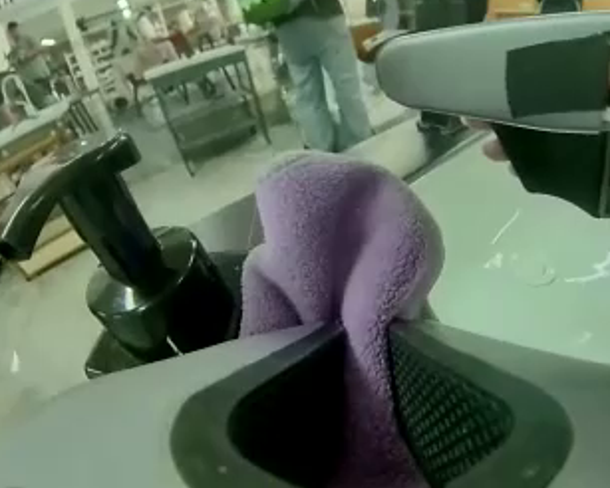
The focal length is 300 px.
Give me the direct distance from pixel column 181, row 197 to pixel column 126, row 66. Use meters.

It's about 1.936 meters.

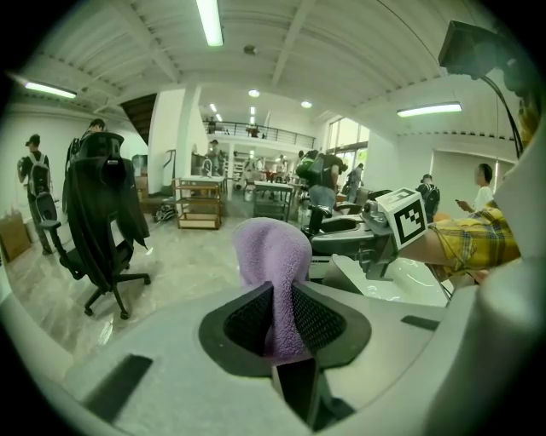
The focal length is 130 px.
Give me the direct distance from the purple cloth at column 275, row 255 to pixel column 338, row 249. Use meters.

It's about 0.122 meters.

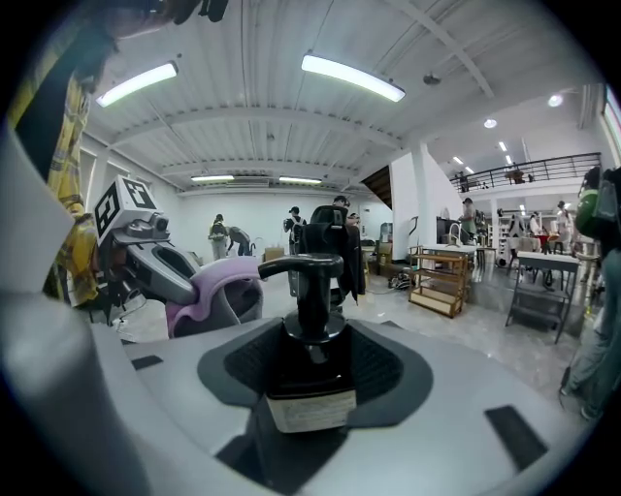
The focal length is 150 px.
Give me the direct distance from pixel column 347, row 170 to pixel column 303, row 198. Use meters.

It's about 1.755 meters.

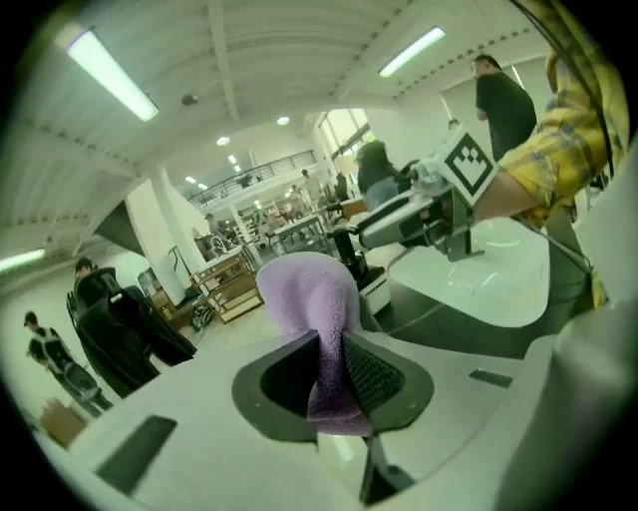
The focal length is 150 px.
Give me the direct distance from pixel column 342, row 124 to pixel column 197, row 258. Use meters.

It's about 6.771 meters.

